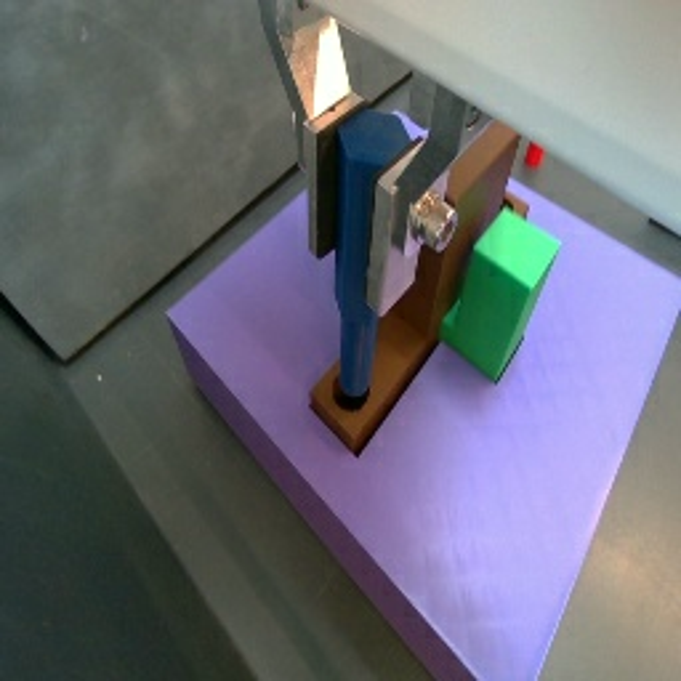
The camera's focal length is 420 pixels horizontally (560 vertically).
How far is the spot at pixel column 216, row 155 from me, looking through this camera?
0.355 m from the camera.
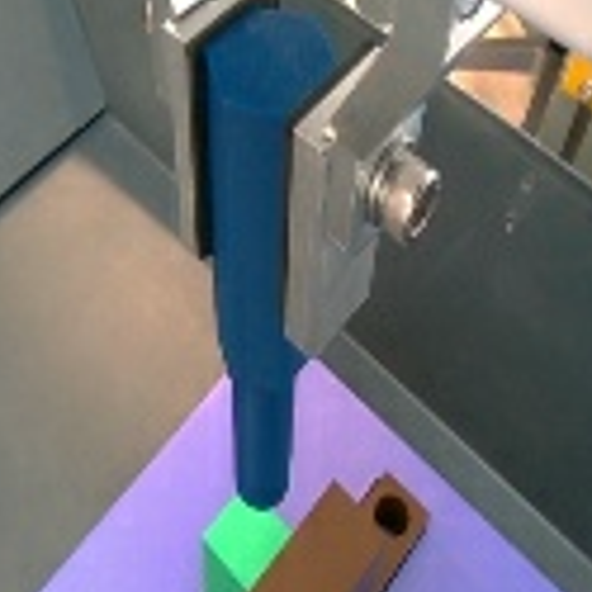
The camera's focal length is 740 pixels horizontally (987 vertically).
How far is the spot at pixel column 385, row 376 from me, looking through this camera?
0.514 m from the camera.
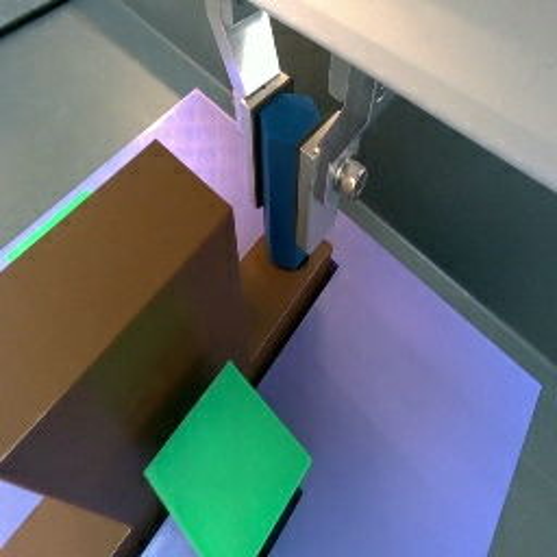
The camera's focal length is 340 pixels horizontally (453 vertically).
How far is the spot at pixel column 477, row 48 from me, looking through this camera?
0.059 m from the camera.
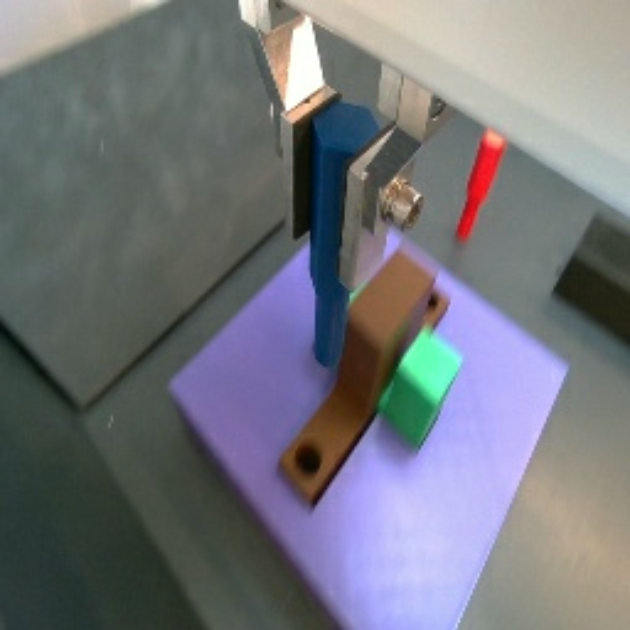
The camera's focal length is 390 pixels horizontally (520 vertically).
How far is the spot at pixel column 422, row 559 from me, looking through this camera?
0.243 m from the camera.
